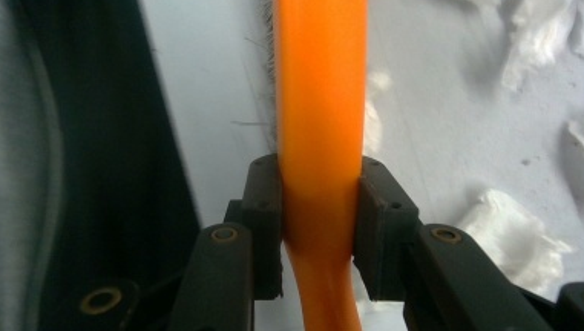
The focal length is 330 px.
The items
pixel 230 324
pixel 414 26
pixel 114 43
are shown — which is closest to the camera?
pixel 230 324

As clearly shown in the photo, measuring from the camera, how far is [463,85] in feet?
0.499

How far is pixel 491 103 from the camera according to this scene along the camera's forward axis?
0.151m

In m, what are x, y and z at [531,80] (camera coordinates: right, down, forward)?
(0.106, -0.038, 0.149)

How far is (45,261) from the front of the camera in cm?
19.2

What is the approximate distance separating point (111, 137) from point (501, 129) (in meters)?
0.195

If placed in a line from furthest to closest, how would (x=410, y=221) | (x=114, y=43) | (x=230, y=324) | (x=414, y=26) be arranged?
(x=114, y=43) → (x=414, y=26) → (x=410, y=221) → (x=230, y=324)

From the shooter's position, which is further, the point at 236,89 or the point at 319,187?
the point at 236,89

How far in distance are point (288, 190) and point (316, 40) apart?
3.9 cm

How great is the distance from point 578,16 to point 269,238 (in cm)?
16.8

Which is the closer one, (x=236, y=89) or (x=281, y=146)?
(x=281, y=146)

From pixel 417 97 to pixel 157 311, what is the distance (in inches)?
5.42

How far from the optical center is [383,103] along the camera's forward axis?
156 millimetres

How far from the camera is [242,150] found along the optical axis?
166 millimetres

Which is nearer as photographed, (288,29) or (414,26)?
(288,29)

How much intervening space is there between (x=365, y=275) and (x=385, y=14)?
124 mm

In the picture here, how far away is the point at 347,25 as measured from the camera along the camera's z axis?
0.080 m

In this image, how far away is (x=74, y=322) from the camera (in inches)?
2.03

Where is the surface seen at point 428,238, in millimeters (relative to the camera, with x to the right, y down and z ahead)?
(29, 15, 71)

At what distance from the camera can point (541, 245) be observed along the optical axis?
146 mm

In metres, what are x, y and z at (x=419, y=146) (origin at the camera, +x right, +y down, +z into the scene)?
(0.059, -0.009, 0.155)

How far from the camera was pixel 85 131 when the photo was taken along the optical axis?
7.18 inches

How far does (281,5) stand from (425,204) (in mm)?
113
